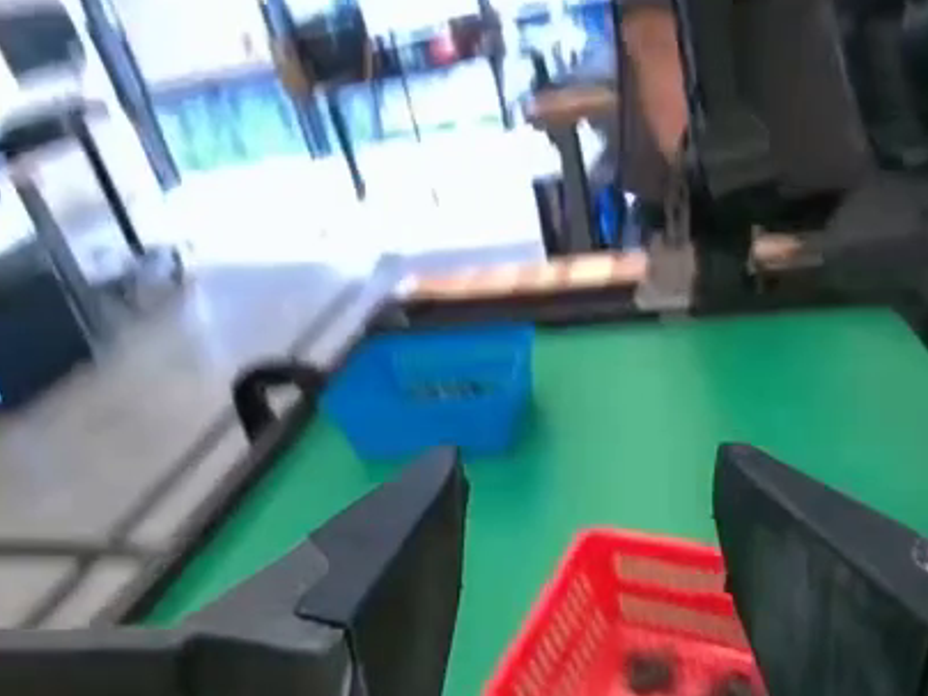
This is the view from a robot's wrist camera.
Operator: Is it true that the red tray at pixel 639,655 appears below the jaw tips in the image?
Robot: Yes.
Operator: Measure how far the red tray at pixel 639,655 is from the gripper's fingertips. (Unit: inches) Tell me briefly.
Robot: Measured from the fingertips, the red tray at pixel 639,655 is 11.7 in away.
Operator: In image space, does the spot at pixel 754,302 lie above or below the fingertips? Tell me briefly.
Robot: In the photo, the spot at pixel 754,302 is above the fingertips.
